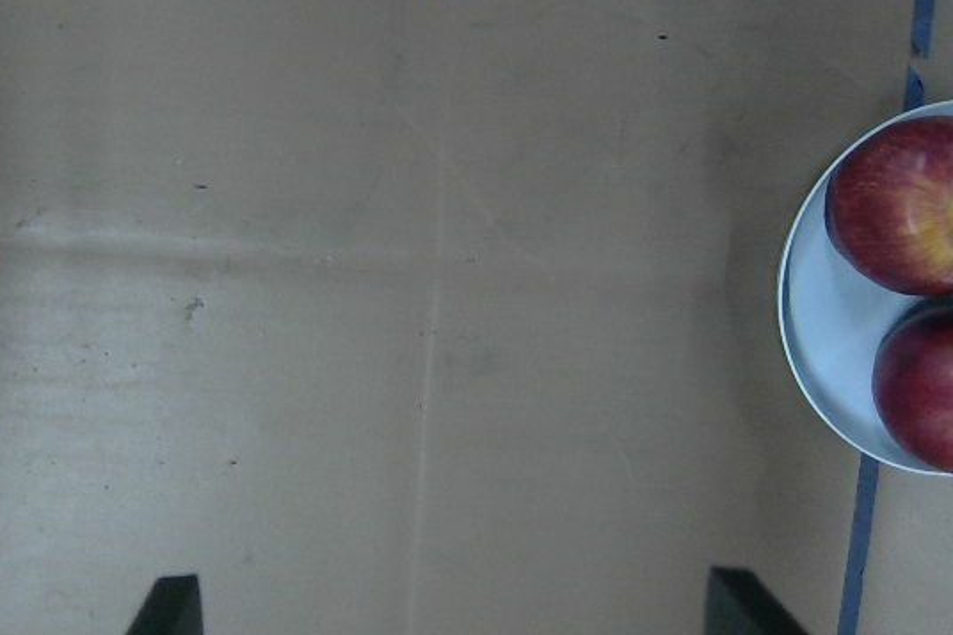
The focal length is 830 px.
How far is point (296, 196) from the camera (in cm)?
40.6
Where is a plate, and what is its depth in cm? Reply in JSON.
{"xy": [836, 315], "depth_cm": 40.2}
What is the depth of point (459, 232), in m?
0.408
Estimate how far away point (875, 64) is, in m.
0.397
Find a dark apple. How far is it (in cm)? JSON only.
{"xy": [891, 187], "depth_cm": 34.1}
